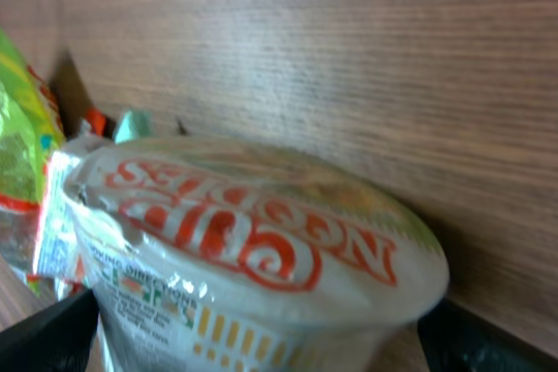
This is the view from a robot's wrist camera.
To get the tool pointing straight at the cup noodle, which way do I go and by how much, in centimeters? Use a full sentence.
The gripper is lined up with the cup noodle once it moves 0.1 cm right and 2.5 cm up.

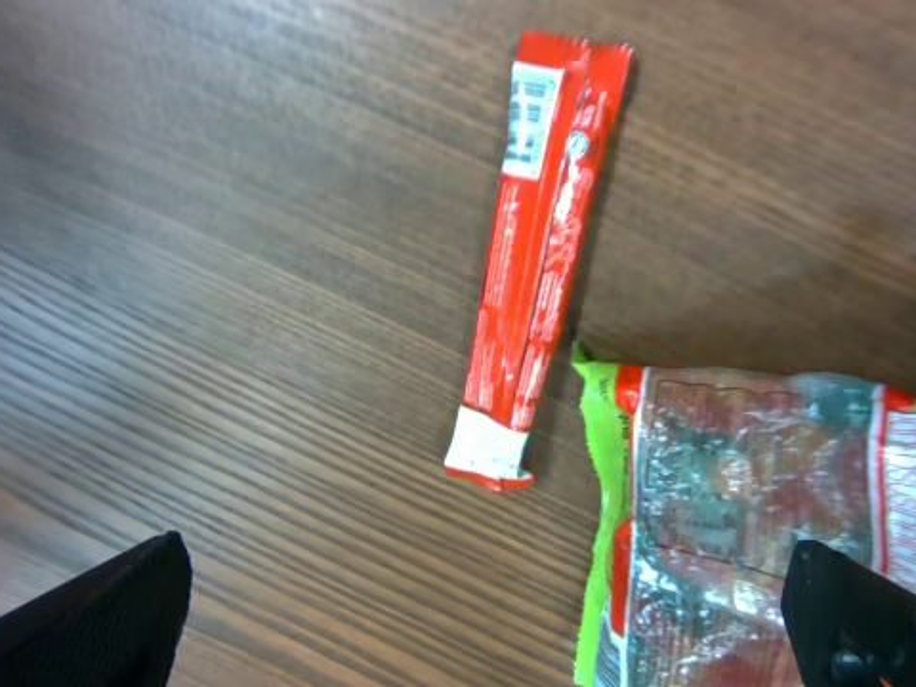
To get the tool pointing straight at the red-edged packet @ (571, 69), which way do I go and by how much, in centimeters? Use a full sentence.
The gripper is lined up with the red-edged packet once it moves 2.5 cm right and 6.9 cm up.

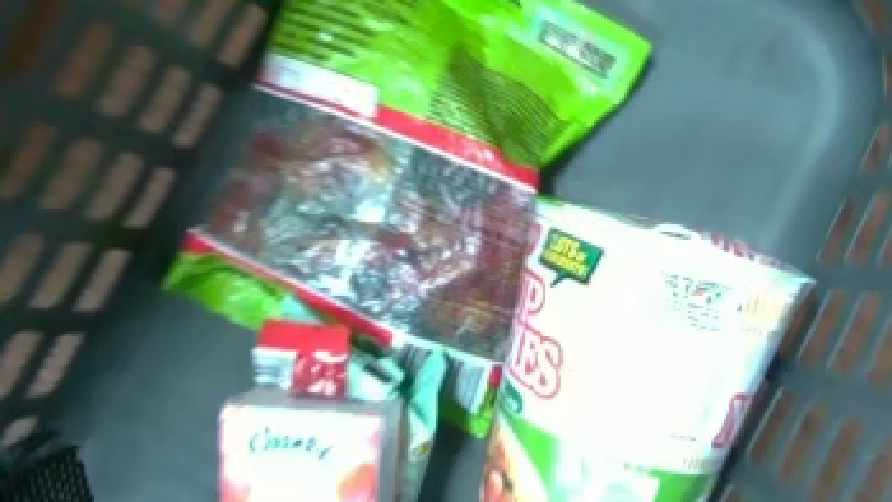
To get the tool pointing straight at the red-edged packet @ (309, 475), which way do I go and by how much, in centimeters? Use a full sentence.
The gripper is lined up with the red-edged packet @ (309, 475) once it moves 5.5 cm left and 11.0 cm down.

